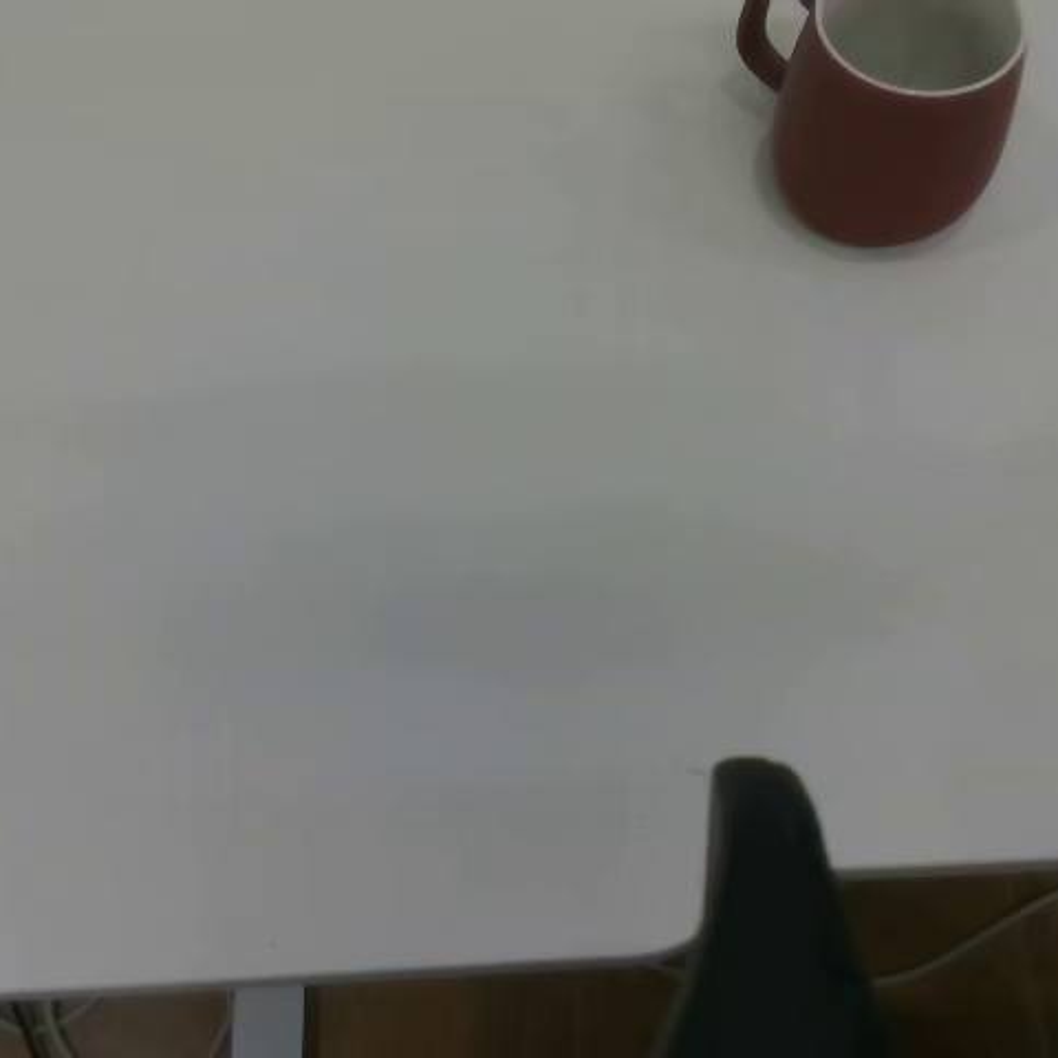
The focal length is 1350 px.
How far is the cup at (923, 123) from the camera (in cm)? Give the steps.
Real span ~ 9.2 cm
Endpoints: (774, 123), (1008, 123)
Span in the image = 1008 - 774 = 234 px
Distance = focal length * real span / span in the image = 1350 * 9.2 / 234 = 53.1 cm
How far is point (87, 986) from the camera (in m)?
0.448
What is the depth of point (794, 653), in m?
0.497
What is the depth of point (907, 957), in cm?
132.1
